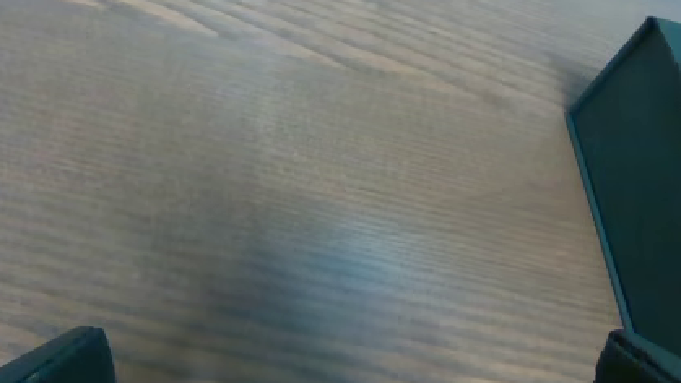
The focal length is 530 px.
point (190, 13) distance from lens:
29.6 centimetres
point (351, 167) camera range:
26.6 centimetres
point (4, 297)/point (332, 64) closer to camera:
point (4, 297)
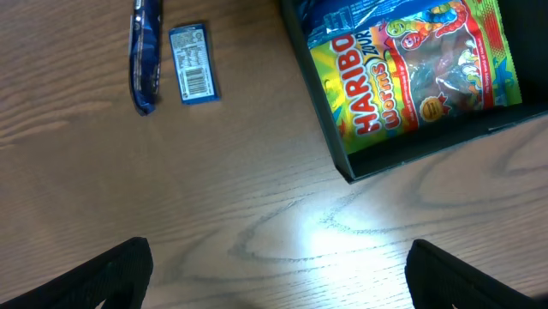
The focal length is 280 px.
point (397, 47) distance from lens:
27.5 centimetres
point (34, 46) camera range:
32.1 centimetres
